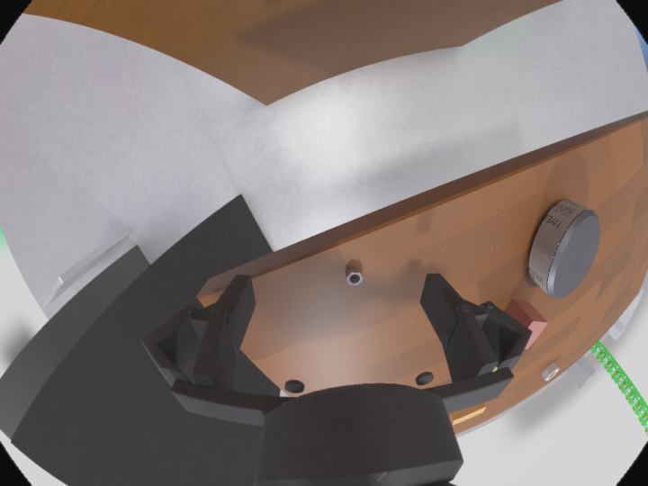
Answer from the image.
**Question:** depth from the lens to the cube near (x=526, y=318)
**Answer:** 14.5 centimetres

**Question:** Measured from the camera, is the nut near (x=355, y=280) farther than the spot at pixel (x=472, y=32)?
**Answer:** no

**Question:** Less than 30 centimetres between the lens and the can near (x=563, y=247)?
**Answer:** yes

